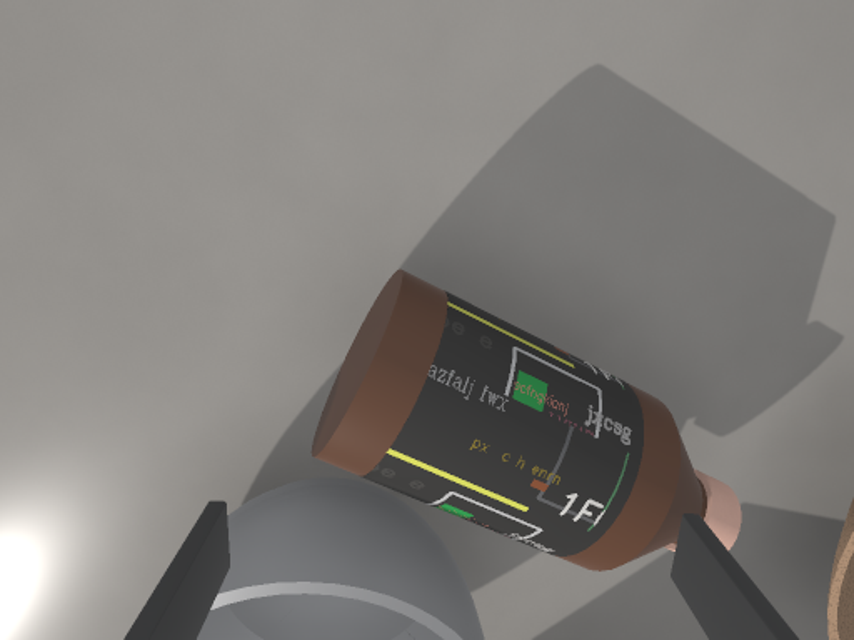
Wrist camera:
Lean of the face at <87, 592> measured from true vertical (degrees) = 90°
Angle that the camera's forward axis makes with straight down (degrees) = 20°
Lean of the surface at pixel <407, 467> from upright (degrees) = 72°
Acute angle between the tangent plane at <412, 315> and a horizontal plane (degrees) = 56°
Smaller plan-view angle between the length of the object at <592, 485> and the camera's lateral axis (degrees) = 28°
